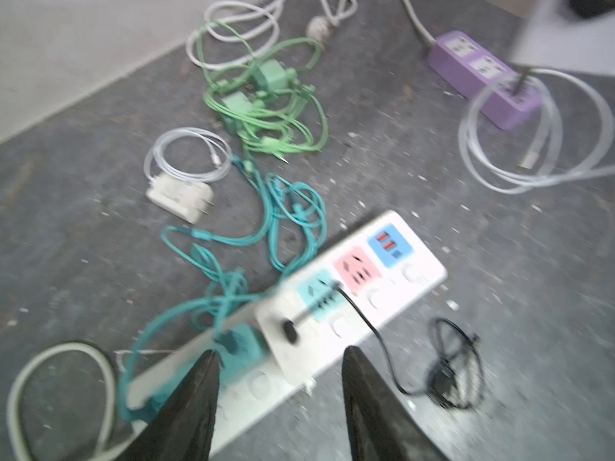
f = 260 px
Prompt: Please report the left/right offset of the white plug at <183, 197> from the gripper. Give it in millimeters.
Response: I'd say 111 millimeters left.

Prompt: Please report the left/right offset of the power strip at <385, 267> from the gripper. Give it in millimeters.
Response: I'd say 103 millimeters right.

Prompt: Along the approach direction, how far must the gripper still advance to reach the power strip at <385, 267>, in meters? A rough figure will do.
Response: Looks like 0.14 meters.

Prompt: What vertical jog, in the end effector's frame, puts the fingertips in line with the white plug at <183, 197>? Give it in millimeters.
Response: Move 26 millimeters down.

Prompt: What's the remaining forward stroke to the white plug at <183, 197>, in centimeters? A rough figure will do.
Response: That'd be 22 centimeters.

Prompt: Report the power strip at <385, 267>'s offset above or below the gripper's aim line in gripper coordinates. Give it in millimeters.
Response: Move 64 millimeters down.

